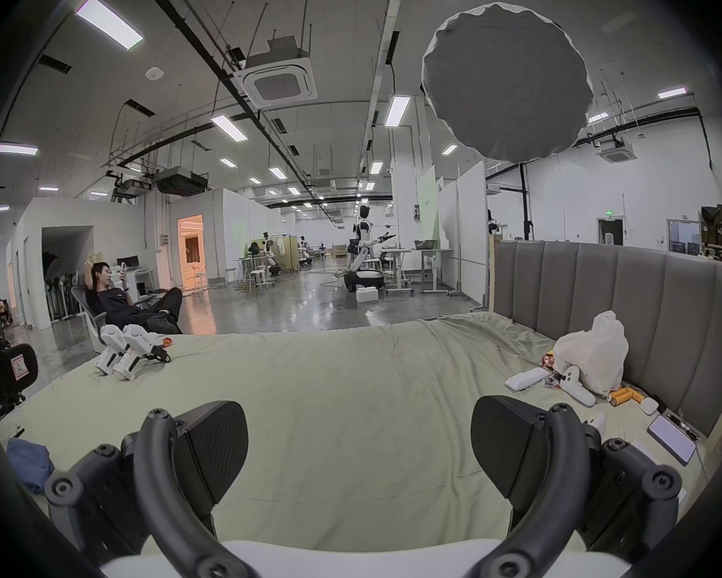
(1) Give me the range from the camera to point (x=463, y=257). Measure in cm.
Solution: 317.7 cm
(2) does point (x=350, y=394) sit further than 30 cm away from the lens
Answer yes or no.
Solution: yes
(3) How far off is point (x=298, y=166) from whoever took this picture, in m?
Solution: 7.201 m
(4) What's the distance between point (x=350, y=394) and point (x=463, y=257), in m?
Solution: 3.114 m
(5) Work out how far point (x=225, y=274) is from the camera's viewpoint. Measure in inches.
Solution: 238.7 in
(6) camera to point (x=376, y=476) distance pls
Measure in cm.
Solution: 30.3 cm
